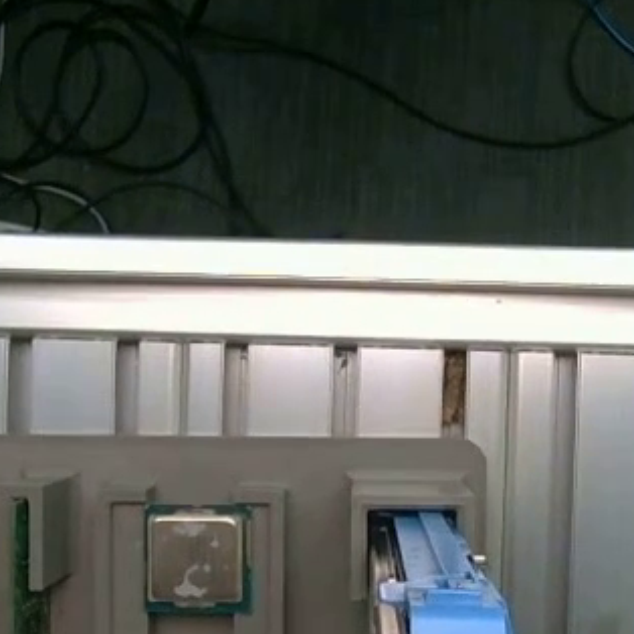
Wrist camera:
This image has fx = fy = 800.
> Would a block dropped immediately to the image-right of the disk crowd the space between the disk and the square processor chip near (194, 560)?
no
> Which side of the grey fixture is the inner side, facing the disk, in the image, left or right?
right
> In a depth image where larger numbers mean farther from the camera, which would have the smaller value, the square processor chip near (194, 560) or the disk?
the disk
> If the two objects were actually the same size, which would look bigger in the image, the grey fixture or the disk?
the disk
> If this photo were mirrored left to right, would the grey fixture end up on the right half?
yes
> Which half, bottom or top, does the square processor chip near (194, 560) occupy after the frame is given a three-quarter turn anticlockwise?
top
